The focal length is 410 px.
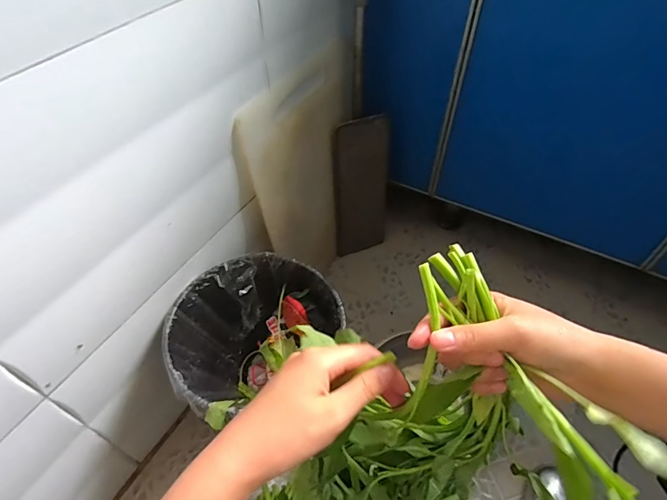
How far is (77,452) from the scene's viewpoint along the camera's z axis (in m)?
0.540

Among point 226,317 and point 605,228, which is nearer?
point 226,317

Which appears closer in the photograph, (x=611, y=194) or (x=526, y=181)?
(x=611, y=194)

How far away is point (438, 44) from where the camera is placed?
72.5 cm

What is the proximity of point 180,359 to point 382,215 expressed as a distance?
22.32 inches

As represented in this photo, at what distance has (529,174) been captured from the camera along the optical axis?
1134 millimetres

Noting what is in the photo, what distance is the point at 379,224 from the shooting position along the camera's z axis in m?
0.979

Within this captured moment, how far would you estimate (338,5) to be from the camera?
25.98 inches

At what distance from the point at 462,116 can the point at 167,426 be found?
1.133 m

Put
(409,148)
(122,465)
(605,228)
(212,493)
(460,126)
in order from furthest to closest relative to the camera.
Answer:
(460,126) → (605,228) → (409,148) → (122,465) → (212,493)

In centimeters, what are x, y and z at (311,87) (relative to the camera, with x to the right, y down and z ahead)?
(-3.7, -27.2, 68.8)

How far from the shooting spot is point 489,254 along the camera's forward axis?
37.87 inches

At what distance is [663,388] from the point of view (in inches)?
10.00

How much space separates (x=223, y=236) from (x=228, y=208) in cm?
6.7

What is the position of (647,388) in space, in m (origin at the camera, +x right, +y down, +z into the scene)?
(0.198, 0.087, 0.259)

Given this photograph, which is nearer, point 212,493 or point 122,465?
point 212,493

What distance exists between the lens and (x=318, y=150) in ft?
2.488

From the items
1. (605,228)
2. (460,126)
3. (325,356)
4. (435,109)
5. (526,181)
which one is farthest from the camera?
(460,126)

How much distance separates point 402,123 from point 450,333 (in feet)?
2.290

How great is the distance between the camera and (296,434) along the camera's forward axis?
0.800 ft

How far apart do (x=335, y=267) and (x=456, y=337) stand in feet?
2.266

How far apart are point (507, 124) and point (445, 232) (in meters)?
0.416

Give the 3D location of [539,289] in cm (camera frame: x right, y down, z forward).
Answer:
(46.6, 8.9, 93.2)
